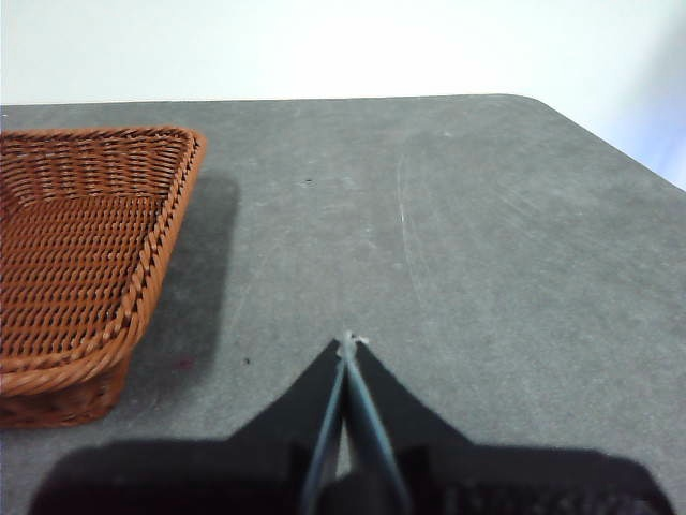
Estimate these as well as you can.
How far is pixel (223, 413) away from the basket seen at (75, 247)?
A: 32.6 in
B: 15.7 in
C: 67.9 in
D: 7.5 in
D
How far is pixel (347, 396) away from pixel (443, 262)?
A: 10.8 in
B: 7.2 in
A
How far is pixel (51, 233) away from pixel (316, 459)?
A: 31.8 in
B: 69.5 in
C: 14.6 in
C
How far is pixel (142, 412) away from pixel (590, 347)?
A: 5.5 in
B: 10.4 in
B
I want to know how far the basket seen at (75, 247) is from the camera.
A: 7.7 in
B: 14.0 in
B
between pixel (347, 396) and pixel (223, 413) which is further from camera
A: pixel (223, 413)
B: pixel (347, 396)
A
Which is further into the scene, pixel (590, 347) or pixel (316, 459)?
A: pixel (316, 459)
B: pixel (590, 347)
B
